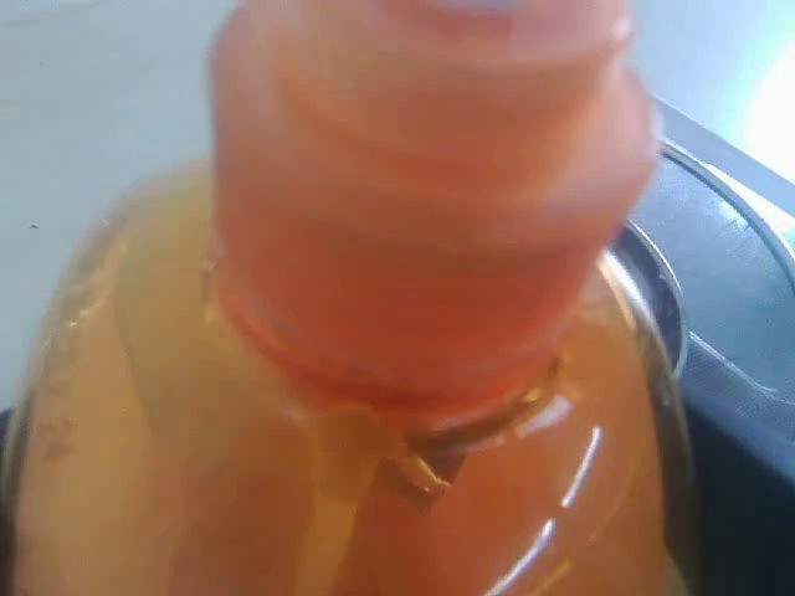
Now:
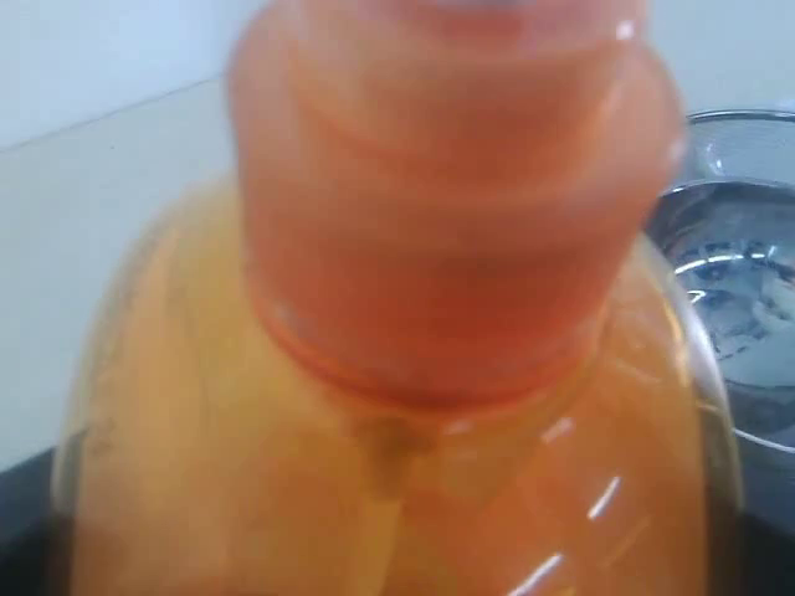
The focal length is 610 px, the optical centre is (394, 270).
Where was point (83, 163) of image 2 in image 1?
out of view
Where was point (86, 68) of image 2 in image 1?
out of view
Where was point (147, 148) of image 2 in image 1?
out of view
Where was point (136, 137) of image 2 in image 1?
out of view
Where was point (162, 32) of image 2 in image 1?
out of view
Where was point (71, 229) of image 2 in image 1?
out of view
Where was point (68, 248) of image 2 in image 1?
out of view
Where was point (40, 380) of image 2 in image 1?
out of view
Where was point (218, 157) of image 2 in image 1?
out of view
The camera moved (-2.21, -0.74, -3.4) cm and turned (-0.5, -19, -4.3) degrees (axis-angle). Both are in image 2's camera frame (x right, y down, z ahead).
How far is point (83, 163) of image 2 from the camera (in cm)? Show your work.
Same point in image 1: out of view, so can't triangulate
Depth ≈ 46.2 cm
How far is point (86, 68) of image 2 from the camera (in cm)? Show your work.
Same point in image 1: out of view, so can't triangulate
Depth ≈ 45.4 cm
